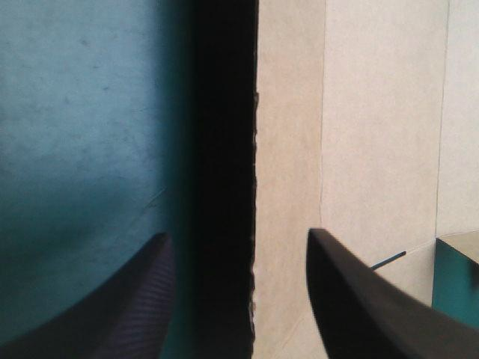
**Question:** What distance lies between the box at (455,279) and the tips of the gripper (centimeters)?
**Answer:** 32.9 cm.

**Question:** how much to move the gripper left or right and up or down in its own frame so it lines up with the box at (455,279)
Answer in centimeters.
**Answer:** 21.1 cm to the right; 16.2 cm down.

